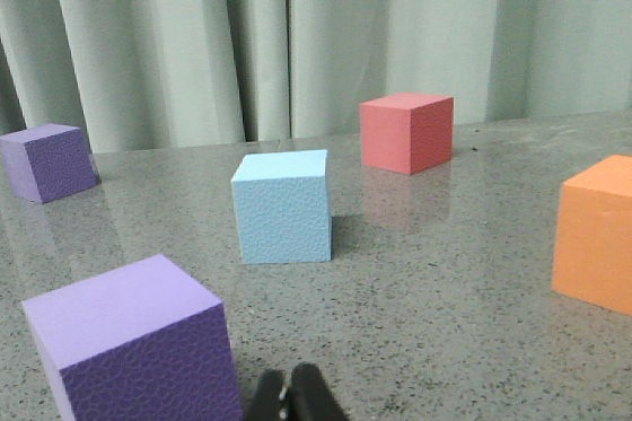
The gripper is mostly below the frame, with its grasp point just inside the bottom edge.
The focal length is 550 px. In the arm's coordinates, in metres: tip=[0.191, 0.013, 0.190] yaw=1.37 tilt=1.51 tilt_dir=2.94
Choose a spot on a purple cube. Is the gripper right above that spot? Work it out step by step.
Purple cube: pixel (137, 371)
Spot straight below the gripper: below the image
Error right in the image ≈ -0.060 m
Error up in the image ≈ 0.068 m
Image right, in the arm's axes = (cos(yaw), sin(yaw)) = (cos(1.37), sin(1.37)) = (0.199, 0.980)
Image up, in the arm's axes = (-sin(yaw), cos(yaw)) = (-0.980, 0.199)
Move = error right × image right + error up × image up = -0.060 × (0.199, 0.980) + 0.068 × (-0.980, 0.199) = (-0.079, -0.045) m
Goal = tip + move = (0.191, 0.013) + (-0.079, -0.045) = (0.112, -0.032) m
Distance to move = √((-0.079)² + (-0.045)²) = 0.091 m
Lined up (within 0.02 m)? 0.091 ≥ 0.02, so no
